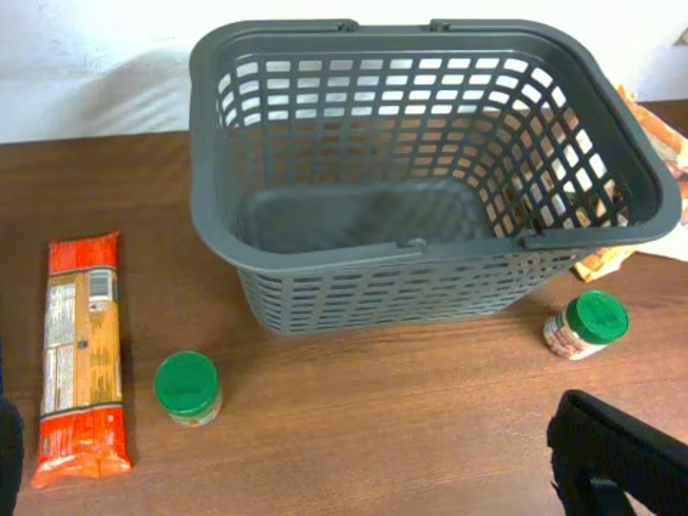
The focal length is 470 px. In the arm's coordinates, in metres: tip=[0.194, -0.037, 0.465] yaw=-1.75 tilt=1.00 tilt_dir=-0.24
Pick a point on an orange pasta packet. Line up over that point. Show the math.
Orange pasta packet: at (82, 430)
Going straight down, the gripper lands at: (271, 514)
Offset right in the image ≈ -0.039 m
Offset up in the image ≈ -0.006 m (as if seen from straight overhead; perspective puts the point's pixel above the landing spot)
Image right, in the arm's axes = (cos(yaw), sin(yaw)) = (cos(-1.75), sin(-1.75)) = (-0.178, -0.984)
Image up, in the arm's axes = (-sin(yaw), cos(yaw)) = (0.984, -0.178)
Move = offset right × image right + offset up × image up = -0.039 × (-0.178, -0.984) + (-0.006) × (0.984, -0.178) = (0.001, 0.039) m
Goal = tip + move = (0.194, -0.037) + (0.001, 0.039) = (0.195, 0.002) m
Distance to move = √(0.001² + 0.039²) = 0.039 m
Lined up already (within 0.02 m)? 0.039 ≥ 0.02, so no
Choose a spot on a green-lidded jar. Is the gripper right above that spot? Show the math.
Green-lidded jar: at (188, 387)
Going straight down, the gripper lands at: (271, 514)
Offset right in the image ≈ -0.094 m
Offset up in the image ≈ 0.113 m
Image right, in the arm's axes = (cos(yaw), sin(yaw)) = (cos(-1.75), sin(-1.75)) = (-0.178, -0.984)
Image up, in the arm's axes = (-sin(yaw), cos(yaw)) = (0.984, -0.178)
Move = offset right × image right + offset up × image up = -0.094 × (-0.178, -0.984) + 0.113 × (0.984, -0.178) = (0.128, 0.072) m
Goal = tip + move = (0.194, -0.037) + (0.128, 0.072) = (0.322, 0.035) m
Distance to move = √(0.128² + 0.072²) = 0.147 m
Lined up (within 0.02 m)? 0.147 ≥ 0.02, so no
